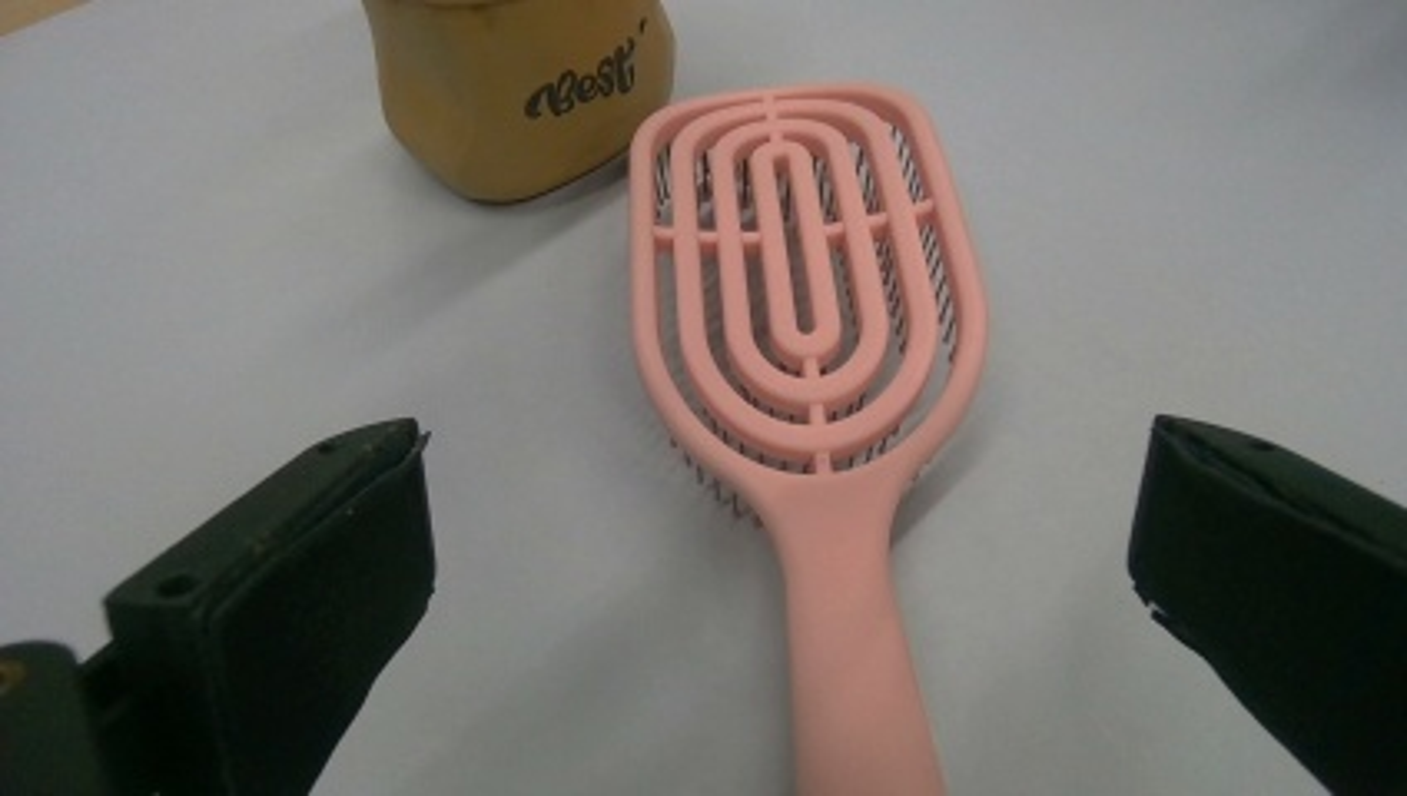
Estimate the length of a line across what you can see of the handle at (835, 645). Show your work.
Physical size ≈ 2.1 cm
Edge pixels: (790, 651), (905, 636)
Apparent size = √((905 − 790)² + (651 − 636)²) = 116 px
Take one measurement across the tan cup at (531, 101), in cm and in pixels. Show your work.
Physical size ≈ 7.7 cm
Edge pixels: (383, 101), (665, 101)
Apparent size = 665 − 383 = 282 px
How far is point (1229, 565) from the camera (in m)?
0.074
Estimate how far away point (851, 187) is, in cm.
16.3
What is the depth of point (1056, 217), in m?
0.207
